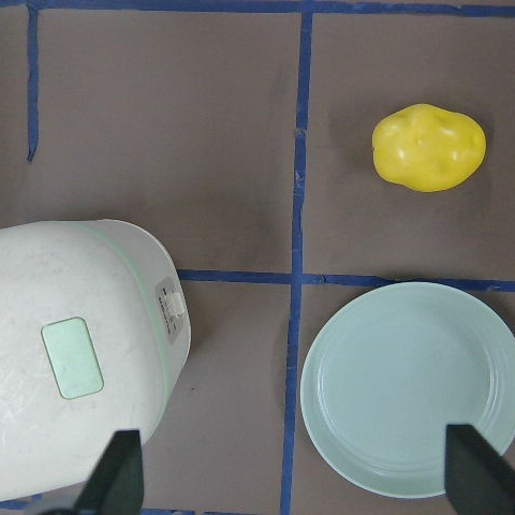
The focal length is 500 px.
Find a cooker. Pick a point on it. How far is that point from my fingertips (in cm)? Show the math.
Where the fingertips would meet: pixel (291, 440), depth ~ 16.0 cm
Cooker: pixel (37, 364), depth ~ 28.2 cm
Ahead = object depth - fingertip depth = 28.2 - 16.0 = 12.2 cm
Right of the fingertips ~ -13.7 cm
Down from the fingertips ~ 0.3 cm
Total distance = sqrt(ahead**2 + right**2 + down**2) = sqrt(12.2**2 + (-13.7)**2 + 0.3**2) = 18.3 cm
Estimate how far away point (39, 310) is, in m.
0.280
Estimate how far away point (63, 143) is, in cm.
45.4
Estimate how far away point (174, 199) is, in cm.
45.6
